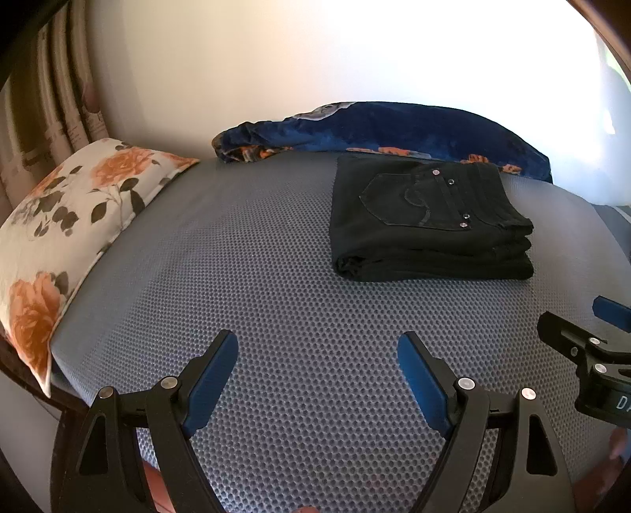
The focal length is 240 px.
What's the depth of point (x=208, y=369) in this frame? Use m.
0.078

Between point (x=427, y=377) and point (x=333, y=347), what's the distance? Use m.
0.131

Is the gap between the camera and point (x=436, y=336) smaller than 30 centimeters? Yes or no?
Yes.

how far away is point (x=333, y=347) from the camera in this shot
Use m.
0.203

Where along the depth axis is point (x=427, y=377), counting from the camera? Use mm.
77

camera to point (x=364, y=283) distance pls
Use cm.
24.7

